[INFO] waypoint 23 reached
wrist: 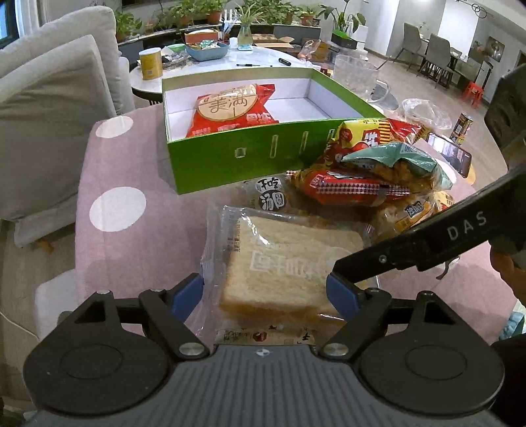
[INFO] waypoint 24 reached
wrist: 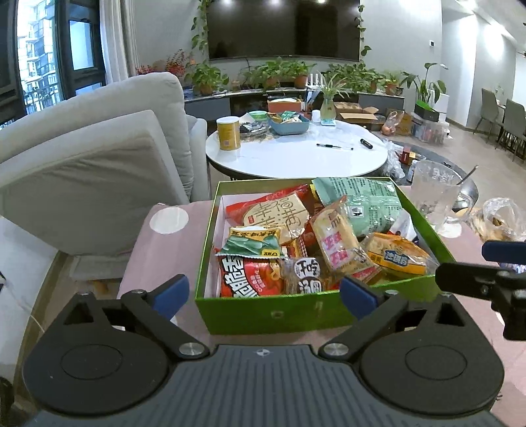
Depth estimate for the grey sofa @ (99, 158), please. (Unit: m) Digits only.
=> 0.366
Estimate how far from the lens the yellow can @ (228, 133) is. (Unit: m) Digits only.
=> 0.871
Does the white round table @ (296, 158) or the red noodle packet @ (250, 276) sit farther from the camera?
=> white round table
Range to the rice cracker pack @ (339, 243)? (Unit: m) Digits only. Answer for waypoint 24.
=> 0.234
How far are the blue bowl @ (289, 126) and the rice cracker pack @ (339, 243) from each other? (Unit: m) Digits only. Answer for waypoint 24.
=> 0.871
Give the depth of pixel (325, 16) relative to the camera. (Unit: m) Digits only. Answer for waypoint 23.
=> 2.166
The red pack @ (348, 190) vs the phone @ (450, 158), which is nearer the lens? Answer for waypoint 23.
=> red pack
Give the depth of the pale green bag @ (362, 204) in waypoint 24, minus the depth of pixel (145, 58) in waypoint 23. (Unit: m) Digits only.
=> -0.398
